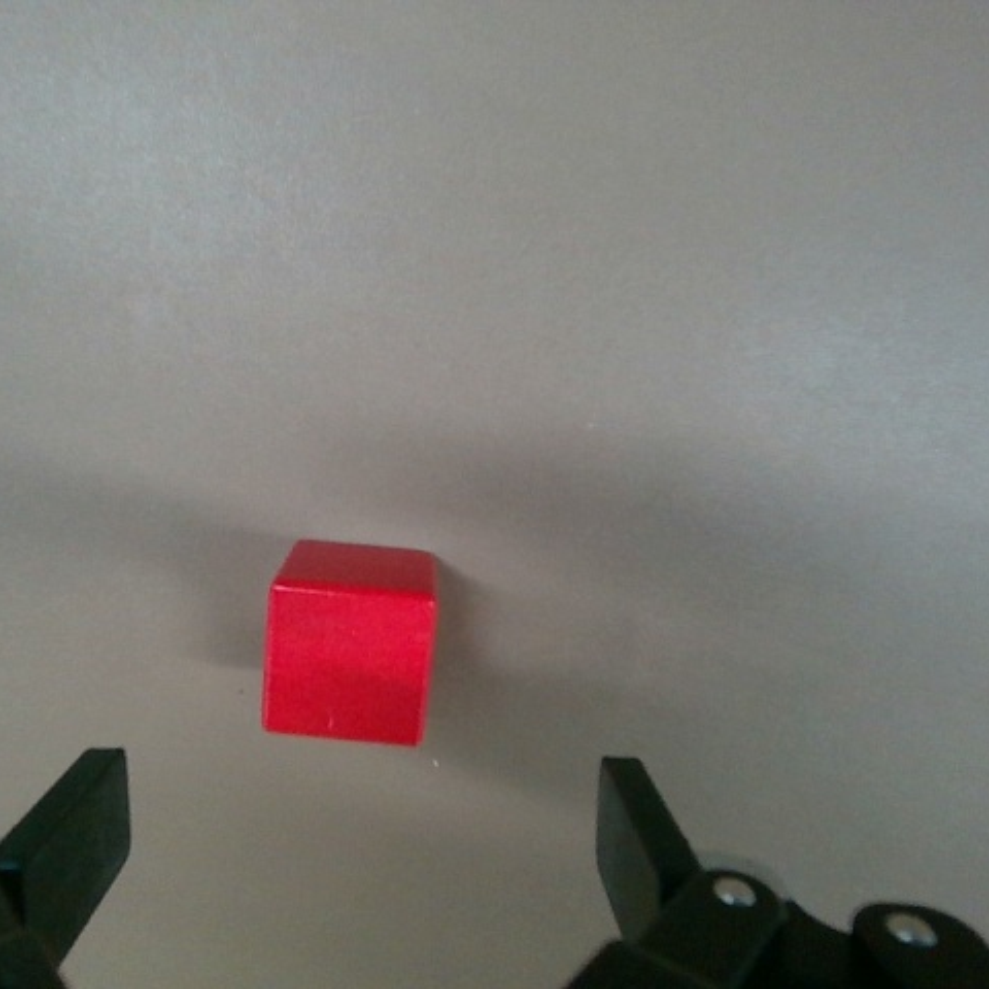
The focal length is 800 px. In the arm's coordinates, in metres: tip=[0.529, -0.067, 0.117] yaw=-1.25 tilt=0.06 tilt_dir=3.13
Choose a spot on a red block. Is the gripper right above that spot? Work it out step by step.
Red block: at (351, 623)
Going straight down, the gripper lands at: (383, 686)
Offset right in the picture ≈ -0.009 m
Offset up in the picture ≈ 0.019 m
Picture right, in the arm's axes = (cos(yaw), sin(yaw)) = (cos(-1.25), sin(-1.25)) = (0.315, -0.949)
Picture up, in the arm's axes = (-sin(yaw), cos(yaw)) = (0.949, 0.315)
Move = offset right × picture right + offset up × picture up = -0.009 × (0.315, -0.949) + 0.019 × (0.949, 0.315) = (0.015, 0.015) m
Goal = tip + move = (0.529, -0.067) + (0.015, 0.015) = (0.544, -0.052) m
Length of the move = √(0.015² + 0.015²) = 0.021 m
Lined up (within 0.02 m)? 0.021 ≥ 0.02, so no
